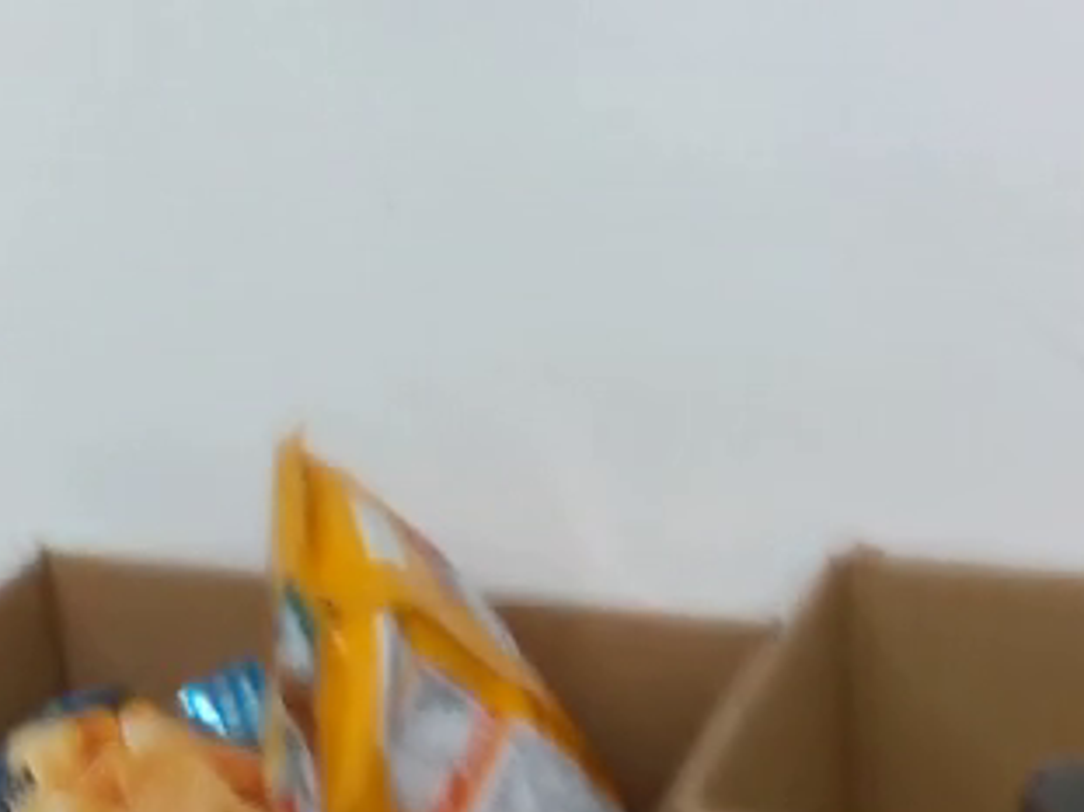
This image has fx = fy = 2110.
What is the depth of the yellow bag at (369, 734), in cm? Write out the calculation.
Real span ≈ 8.8 cm
Edge pixels: (276, 801), (506, 637)
Span in the image = √((506 − 276)² + (801 − 637)²) = 282 px
Distance = focal length × real span / span in the image = 2110 × 8.8 / 282 = 65.8 cm
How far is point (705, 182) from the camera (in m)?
0.707
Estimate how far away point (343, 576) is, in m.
0.634
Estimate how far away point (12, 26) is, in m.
0.810
